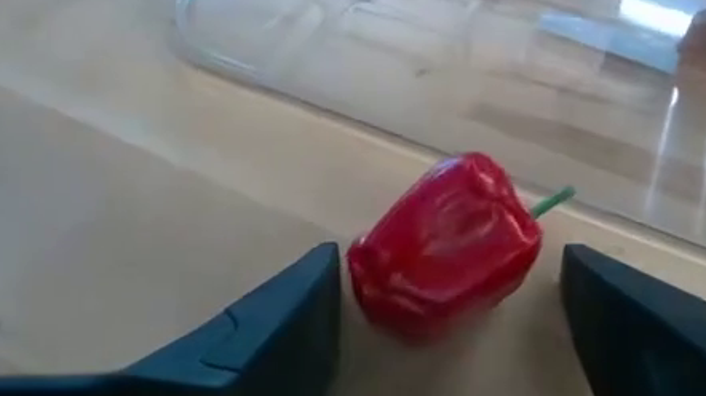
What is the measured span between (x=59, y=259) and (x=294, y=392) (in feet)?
0.241

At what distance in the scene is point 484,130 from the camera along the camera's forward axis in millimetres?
130

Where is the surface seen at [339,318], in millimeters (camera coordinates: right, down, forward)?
(-2, 23, 101)

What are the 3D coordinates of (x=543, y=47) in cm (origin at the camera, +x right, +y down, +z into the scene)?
(5.5, -4.3, 14.2)

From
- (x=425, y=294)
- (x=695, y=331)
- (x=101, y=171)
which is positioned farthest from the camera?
(x=101, y=171)

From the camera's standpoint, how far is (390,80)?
0.459 ft

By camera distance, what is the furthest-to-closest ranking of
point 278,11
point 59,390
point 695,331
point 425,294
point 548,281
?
point 278,11
point 548,281
point 425,294
point 695,331
point 59,390

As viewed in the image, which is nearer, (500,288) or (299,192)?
(500,288)

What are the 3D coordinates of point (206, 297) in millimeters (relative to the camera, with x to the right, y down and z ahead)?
(-31, 21, 115)

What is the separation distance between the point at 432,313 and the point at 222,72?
0.307 ft

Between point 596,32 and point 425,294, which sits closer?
point 425,294

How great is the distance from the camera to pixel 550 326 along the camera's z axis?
10.5 centimetres

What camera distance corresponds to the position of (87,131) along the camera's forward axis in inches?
5.45

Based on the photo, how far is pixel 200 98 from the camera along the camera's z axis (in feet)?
0.463

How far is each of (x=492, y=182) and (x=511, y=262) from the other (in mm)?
15

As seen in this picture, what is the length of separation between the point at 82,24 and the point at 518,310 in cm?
14.4

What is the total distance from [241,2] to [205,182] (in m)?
0.063

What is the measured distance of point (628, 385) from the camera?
0.076 metres

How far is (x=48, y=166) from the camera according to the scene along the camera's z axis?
13.4 cm

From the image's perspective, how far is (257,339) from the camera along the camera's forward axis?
0.067 m

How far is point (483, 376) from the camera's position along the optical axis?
0.102m

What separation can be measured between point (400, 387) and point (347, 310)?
0.75 inches

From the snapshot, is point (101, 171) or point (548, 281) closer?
point (548, 281)
